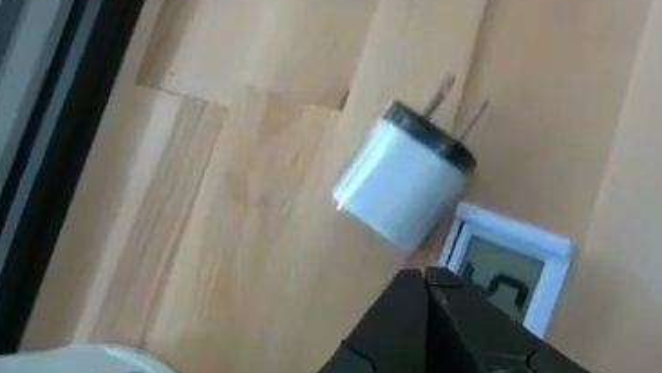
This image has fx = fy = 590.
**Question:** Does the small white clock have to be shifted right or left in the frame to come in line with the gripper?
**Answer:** left

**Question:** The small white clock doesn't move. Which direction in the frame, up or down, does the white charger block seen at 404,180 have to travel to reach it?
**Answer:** down

